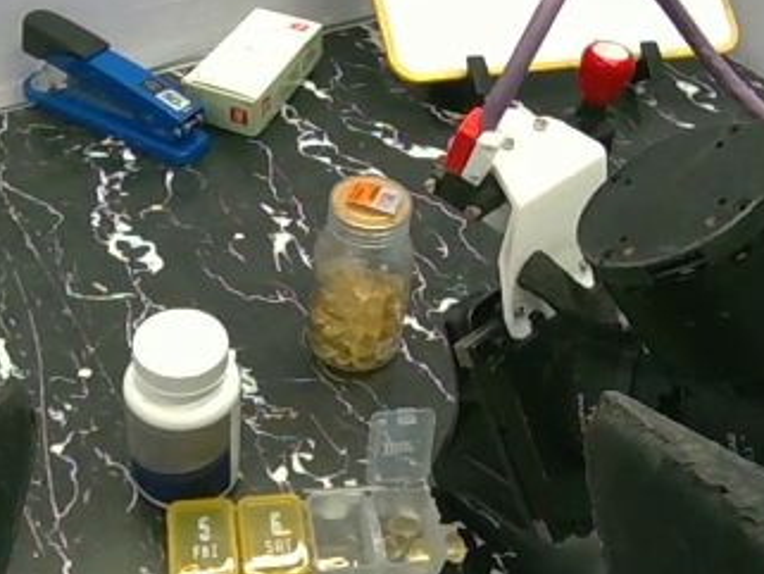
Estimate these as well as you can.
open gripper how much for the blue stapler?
Around 0.052 meters
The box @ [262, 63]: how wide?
Around 0.063 meters
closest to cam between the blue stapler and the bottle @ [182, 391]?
The bottle
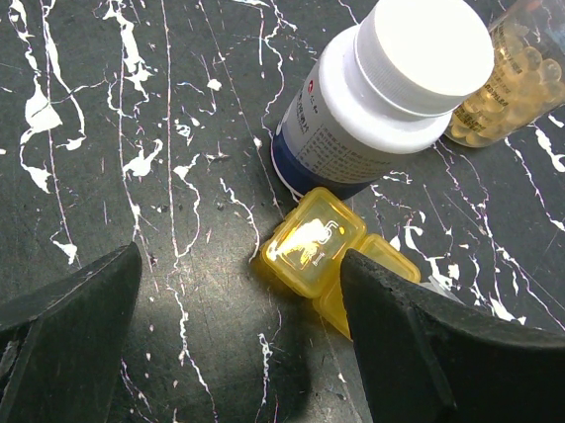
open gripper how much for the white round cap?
Around 0.037 meters
